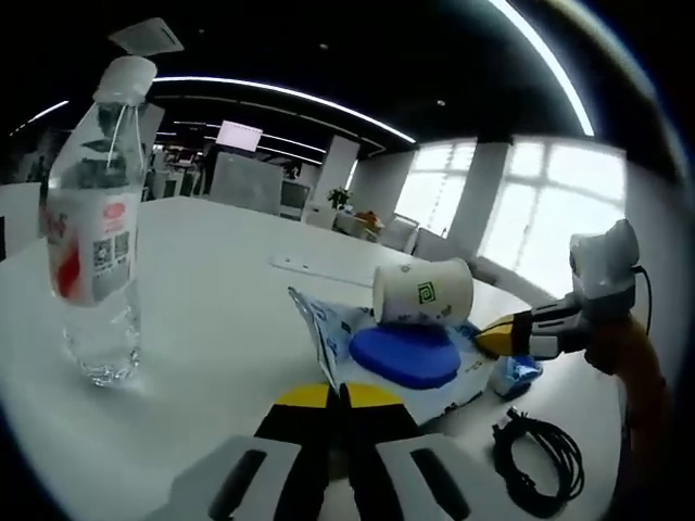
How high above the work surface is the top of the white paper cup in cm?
Measured up from the work surface, the highest point of the white paper cup is at 11 cm.
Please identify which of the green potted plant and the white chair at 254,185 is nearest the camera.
From the camera's viewpoint, the closer of the green potted plant and the white chair at 254,185 is the white chair.
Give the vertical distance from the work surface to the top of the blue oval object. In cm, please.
Measured up from the work surface, the highest point of the blue oval object is at 5 cm.
